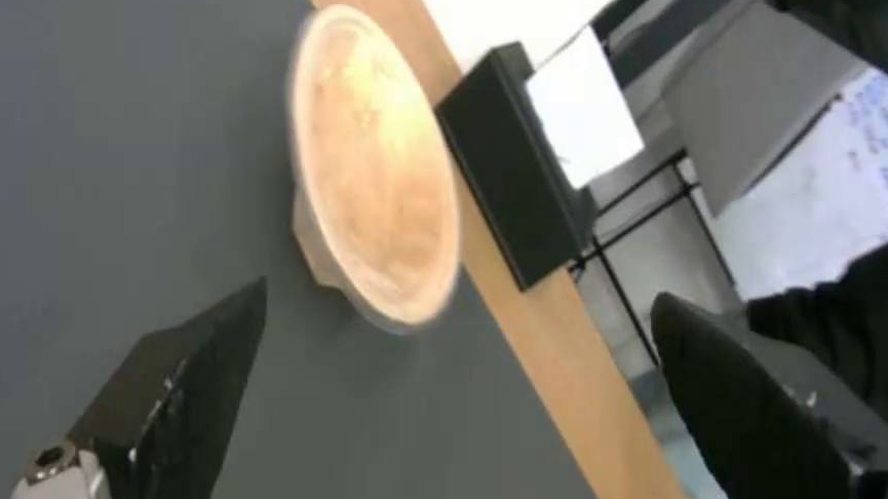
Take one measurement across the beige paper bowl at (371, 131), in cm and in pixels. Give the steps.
True size ≈ 21.3 cm
Edges: (367, 15), (380, 328)
Size in pixels = √((380 − 367)² + (328 − 15)²) = 313 px
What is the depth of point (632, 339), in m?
2.994
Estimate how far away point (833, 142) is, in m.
2.208
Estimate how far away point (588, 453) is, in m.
0.602
